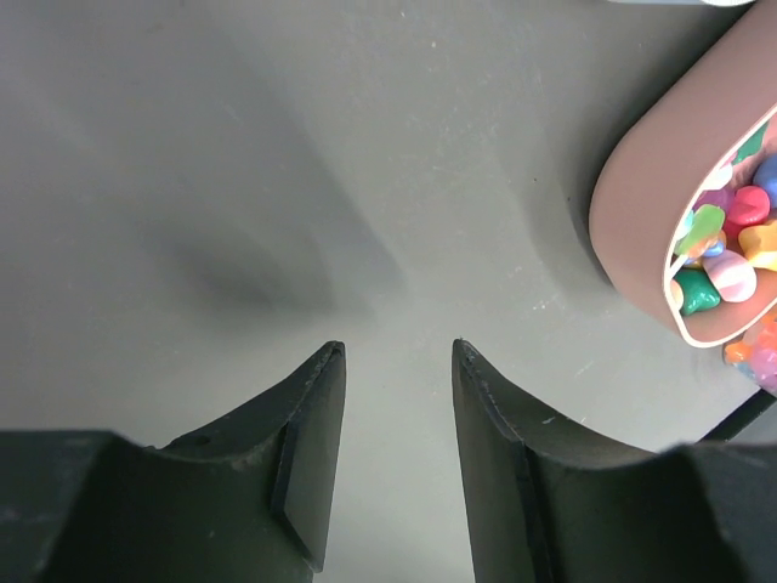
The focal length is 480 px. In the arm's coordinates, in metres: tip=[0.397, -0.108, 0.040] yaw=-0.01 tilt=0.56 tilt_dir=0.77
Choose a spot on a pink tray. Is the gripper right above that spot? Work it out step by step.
Pink tray: at (642, 205)
Where the gripper would land: (369, 316)
Error right in the picture ≈ 0.088 m
Error up in the picture ≈ 0.038 m
Picture right, in the arm's axes = (cos(yaw), sin(yaw)) = (cos(-0.01), sin(-0.01)) = (1.000, -0.010)
Picture up, in the arm's axes = (-sin(yaw), cos(yaw)) = (0.010, 1.000)
Move = error right × picture right + error up × picture up = 0.088 × (1.000, -0.010) + 0.038 × (0.010, 1.000) = (0.088, 0.037) m
Target = tip + move = (0.397, -0.108) + (0.088, 0.037) = (0.485, -0.071) m
Distance to move = √(0.088² + 0.037²) = 0.095 m
Lined up (within 0.02 m)? 0.095 ≥ 0.02, so no
